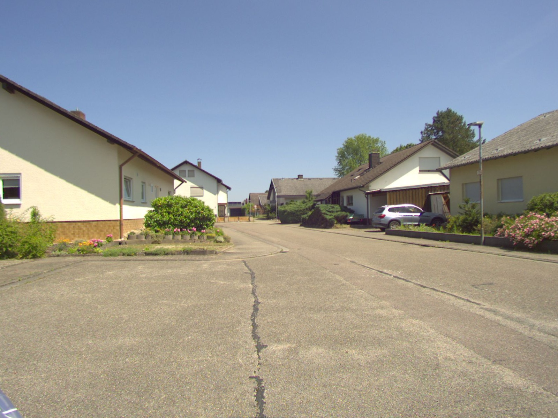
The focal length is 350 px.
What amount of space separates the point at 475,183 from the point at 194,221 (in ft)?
54.1

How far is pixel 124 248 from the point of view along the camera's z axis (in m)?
13.9

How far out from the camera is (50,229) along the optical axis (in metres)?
13.5

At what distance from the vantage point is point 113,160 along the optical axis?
14.8m

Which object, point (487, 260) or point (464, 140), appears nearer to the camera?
point (487, 260)

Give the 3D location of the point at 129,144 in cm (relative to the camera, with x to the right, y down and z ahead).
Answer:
(-631, -266, 1426)

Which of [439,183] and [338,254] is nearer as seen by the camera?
[338,254]

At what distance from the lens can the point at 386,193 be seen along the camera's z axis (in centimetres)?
2628

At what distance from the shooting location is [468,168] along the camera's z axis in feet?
70.5

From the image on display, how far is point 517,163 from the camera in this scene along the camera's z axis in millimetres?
18095

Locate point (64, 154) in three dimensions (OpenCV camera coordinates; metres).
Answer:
(-9.36, -2.30, 14.58)

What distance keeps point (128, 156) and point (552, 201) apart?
1763cm

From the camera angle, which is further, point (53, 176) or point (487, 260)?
point (53, 176)

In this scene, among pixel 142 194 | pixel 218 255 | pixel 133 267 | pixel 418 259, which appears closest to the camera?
pixel 133 267

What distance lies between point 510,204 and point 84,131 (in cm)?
2090

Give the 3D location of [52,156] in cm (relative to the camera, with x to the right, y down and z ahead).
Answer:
(-987, -223, 1455)

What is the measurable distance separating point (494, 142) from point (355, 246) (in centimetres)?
1380

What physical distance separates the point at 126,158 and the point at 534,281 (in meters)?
15.6

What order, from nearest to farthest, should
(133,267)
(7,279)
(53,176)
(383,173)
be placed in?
(7,279)
(133,267)
(53,176)
(383,173)

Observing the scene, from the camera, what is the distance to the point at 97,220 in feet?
48.3

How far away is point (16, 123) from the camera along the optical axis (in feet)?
47.1

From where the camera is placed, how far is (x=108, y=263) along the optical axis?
10.7 metres

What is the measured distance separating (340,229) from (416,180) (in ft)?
25.8
